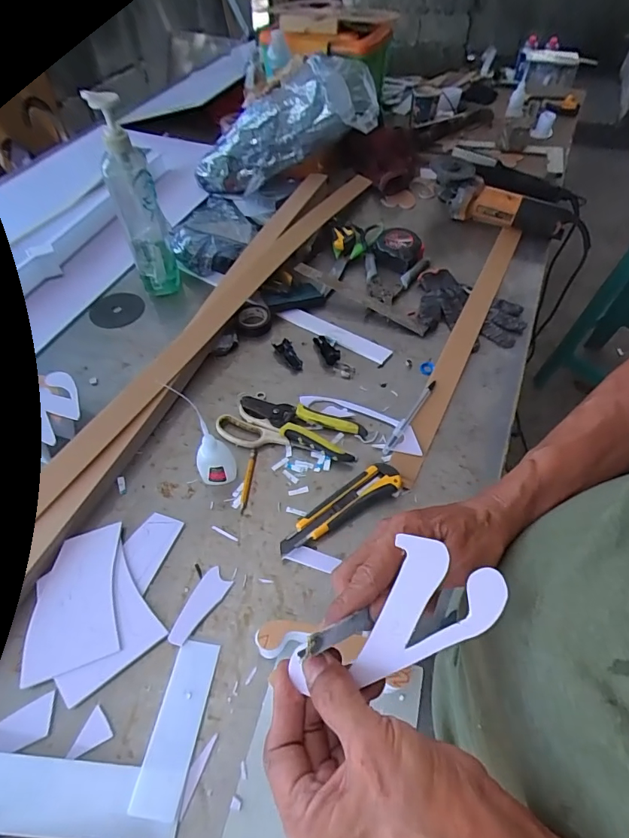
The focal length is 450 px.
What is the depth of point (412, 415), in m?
0.608
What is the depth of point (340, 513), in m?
0.516
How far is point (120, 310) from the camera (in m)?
0.752
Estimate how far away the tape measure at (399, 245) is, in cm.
82.6
